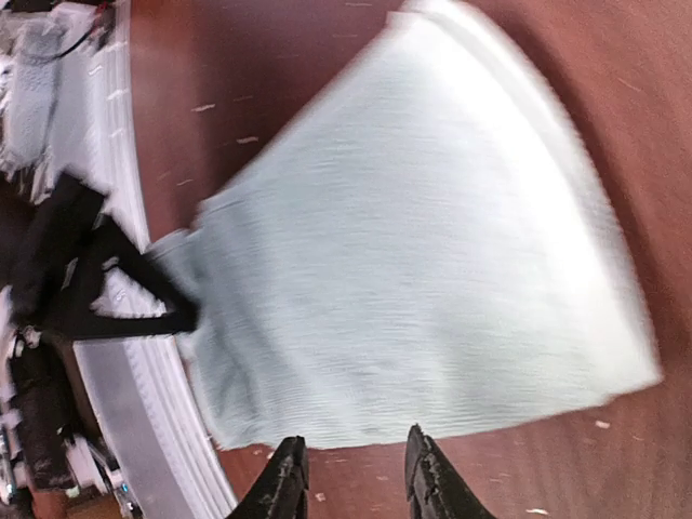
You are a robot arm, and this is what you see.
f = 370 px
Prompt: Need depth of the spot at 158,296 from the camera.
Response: around 182 mm

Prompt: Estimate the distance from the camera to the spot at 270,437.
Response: around 176 mm

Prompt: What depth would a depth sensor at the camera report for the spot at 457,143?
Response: around 115 mm

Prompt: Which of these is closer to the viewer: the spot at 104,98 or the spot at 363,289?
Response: the spot at 363,289

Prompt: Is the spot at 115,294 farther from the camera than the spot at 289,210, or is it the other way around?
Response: the spot at 115,294

